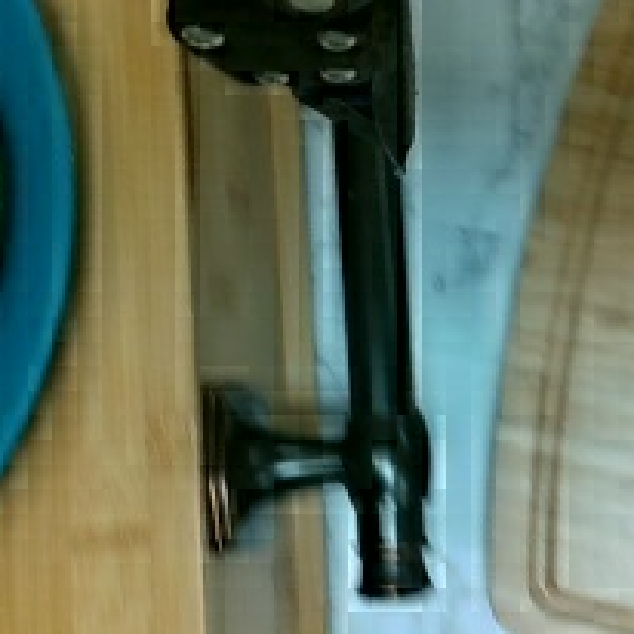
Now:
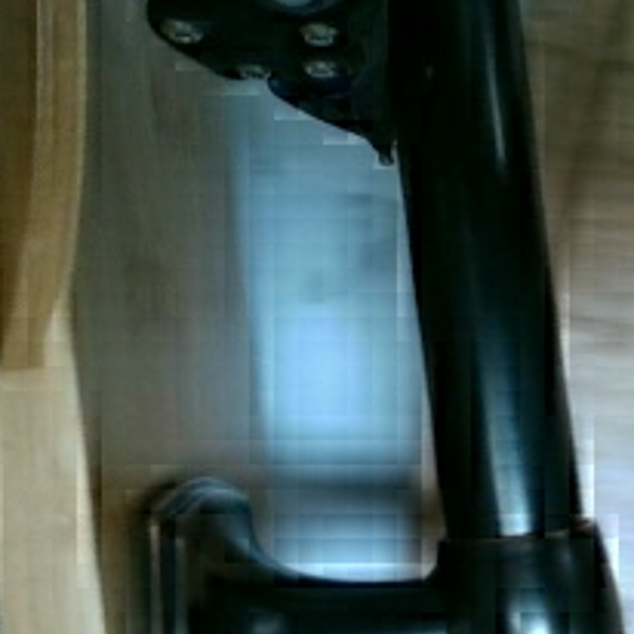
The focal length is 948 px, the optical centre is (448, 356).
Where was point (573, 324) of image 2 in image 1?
[593, 311]
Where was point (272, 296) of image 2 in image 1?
[417, 290]
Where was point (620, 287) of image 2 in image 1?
[621, 290]
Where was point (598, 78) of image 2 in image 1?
[614, 166]
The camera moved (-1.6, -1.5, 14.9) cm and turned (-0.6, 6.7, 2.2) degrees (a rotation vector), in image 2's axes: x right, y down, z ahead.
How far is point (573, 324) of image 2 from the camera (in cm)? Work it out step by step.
Same point in image 1: (593, 311)
Lens distortion: small
Corrected for the turn = (593, 311) rotated by (0.6, -6.7, -2.2) degrees = (479, 298)
Shift in x = 479 − 573 = -94 px
Pixels from centre = 479 − 448 = 31 px
Depth = (focal length × move right − pixels from centre × move ahead) / shift = (948 × (-1.6) − 31 × 14.9) / (-94) = (-1516.8 − 461.9) / (-94) = -1978.7 / (-94) = 21.1 cm
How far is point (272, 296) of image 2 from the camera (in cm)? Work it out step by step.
Same point in image 1: (417, 290)
Lens distortion: small
Corrected for the turn = (417, 290) rotated by (0.6, -6.7, -2.2) degrees = (302, 283)
Shift in x = 302 − 272 = 30 px
Pixels from centre = 302 − 448 = -146 px
Depth = (focal length × move right − pixels from centre × move ahead) / shift = (948 × (-1.6) − (-146) × 14.9) / 30 = (-1516.8 − (-2175.4)) / 30 = 658.6 / 30 = 22.0 cm
